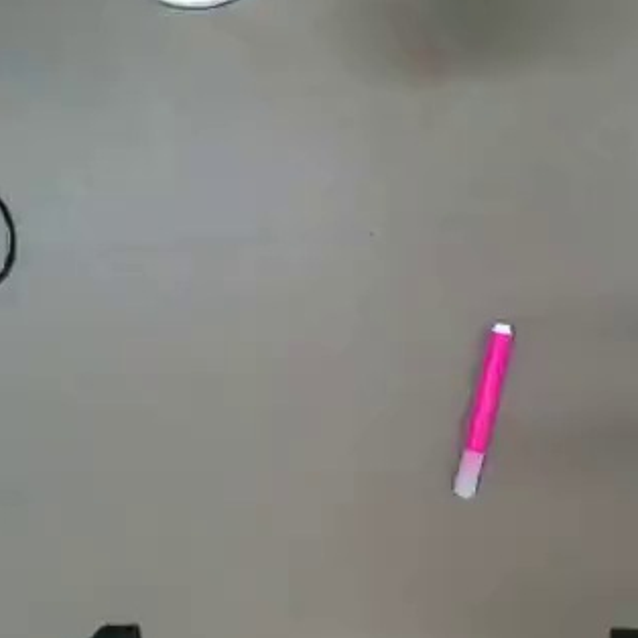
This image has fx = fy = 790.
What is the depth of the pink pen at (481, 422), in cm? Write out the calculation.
True size ≈ 13.3 cm
Edge pixels: (464, 496), (504, 324)
Size in pixels = √((504 − 464)² + (496 − 324)²) = 177 px
Distance = focal length × true size ÷ size in pixels = 790 × 13.3 ÷ 177 = 59.4 cm
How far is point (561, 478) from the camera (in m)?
0.599
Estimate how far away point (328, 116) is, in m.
0.559
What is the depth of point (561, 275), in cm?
57.5
